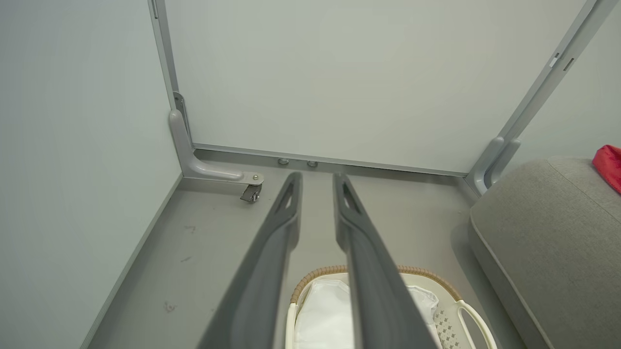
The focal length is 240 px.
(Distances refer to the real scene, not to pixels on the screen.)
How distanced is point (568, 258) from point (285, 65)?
0.680 meters

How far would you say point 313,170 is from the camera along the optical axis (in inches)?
32.97

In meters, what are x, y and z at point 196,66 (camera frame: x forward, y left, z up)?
(0.573, 0.281, 0.247)

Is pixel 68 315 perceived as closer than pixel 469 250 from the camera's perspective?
Yes

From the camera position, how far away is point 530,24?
21.22 inches

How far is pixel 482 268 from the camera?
0.571 m

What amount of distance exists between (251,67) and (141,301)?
0.562 metres

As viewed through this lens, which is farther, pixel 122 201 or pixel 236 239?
pixel 236 239

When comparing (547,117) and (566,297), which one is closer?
(566,297)

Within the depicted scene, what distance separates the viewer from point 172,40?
1.752ft

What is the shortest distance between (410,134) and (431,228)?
0.291 meters

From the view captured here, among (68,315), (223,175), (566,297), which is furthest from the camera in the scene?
(223,175)

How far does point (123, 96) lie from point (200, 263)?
372mm

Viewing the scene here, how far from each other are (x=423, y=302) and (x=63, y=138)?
23.48 inches

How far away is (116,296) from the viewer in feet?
1.461

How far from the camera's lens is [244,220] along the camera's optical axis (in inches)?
24.78

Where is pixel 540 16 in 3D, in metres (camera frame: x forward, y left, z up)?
(0.527, -0.549, 0.360)

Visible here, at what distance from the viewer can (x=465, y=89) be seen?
63.7cm

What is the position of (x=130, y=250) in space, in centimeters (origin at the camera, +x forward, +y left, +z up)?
(42.0, 33.2, -15.5)

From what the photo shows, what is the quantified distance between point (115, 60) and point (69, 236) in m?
0.250

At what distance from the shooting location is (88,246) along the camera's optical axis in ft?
1.041

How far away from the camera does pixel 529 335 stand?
429mm

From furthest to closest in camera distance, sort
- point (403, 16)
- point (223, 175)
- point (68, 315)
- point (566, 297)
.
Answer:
point (223, 175) > point (403, 16) > point (566, 297) > point (68, 315)
